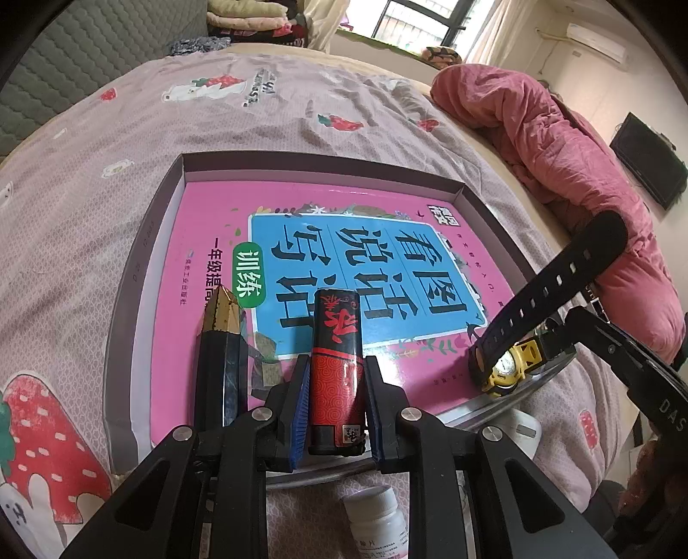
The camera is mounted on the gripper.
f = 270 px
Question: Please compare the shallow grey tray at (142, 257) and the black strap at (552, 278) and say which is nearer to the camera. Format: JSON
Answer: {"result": "black strap"}

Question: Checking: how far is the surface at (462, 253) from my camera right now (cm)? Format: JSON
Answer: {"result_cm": 23.0}

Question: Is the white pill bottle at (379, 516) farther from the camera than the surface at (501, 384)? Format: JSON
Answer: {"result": false}

